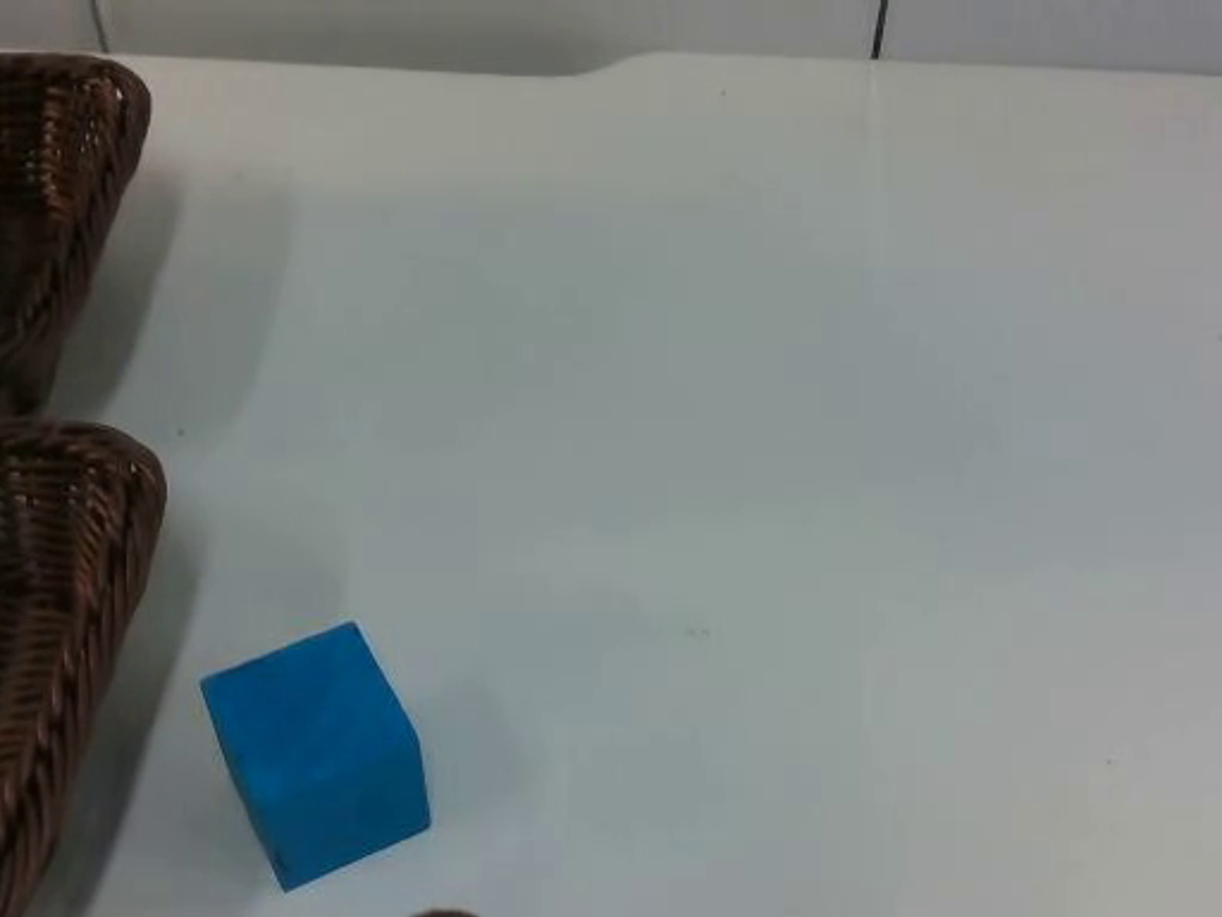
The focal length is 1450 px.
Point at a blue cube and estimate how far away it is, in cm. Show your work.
Position in the image: (311, 727)
Edges: (277, 651), (366, 852)
Apparent size = √((366 - 277)² + (852 - 651)²) = 220 px
Physical size ≈ 6.6 cm
Depth = focal length × physical size / apparent size = 1450 × 6.6 / 220 = 43.5 cm
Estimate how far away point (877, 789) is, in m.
0.46
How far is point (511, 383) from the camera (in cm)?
57.7
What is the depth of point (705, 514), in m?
0.53
